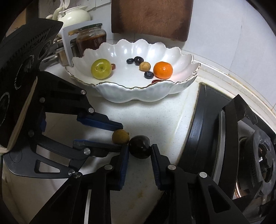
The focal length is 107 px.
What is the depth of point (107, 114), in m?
0.173
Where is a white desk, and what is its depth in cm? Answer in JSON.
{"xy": [152, 118], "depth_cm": 16.9}
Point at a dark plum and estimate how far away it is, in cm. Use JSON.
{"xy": [139, 146], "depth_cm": 11.6}
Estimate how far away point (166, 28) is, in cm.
20.8
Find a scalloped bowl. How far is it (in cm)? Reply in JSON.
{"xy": [138, 96], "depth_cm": 13.6}
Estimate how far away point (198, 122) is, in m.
0.162
